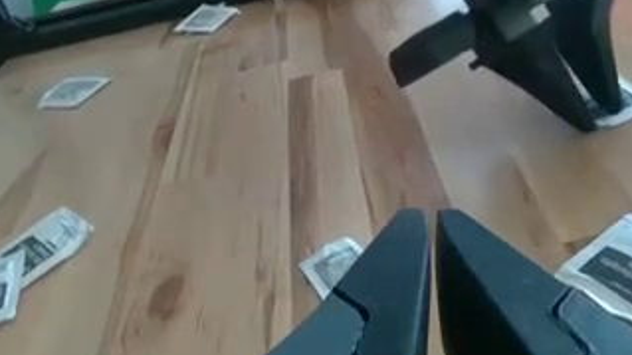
- What is the distance between the camera and point <199, 50>? Answer in a sentence.
- The distance between the lens and point <199, 50> is 616 mm.
- At what distance from the camera does point <127, 108> appear? Answer in a sentence.
- The camera sees point <127, 108> at a depth of 545 mm.
- Going by depth from the camera, is point <4, 193> the nearer one relative to point <70, 242>?
- no
